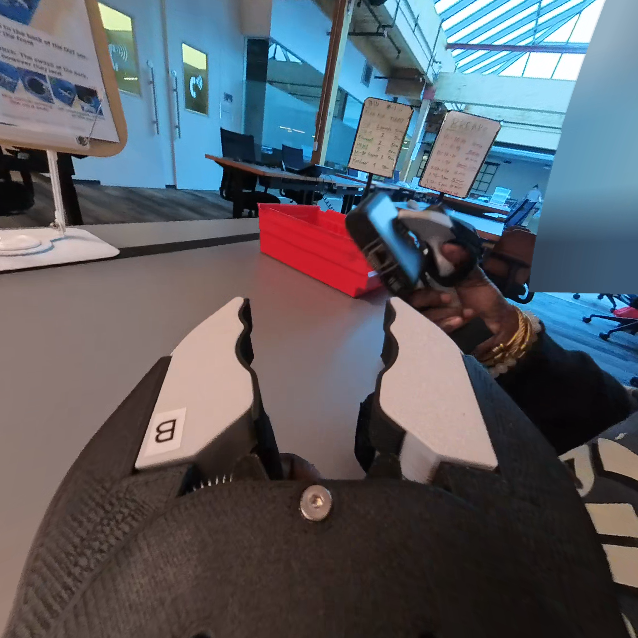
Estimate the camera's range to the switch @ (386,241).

0.188 metres.

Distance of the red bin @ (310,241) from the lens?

0.506 metres.

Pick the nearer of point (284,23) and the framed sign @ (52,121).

The framed sign @ (52,121).

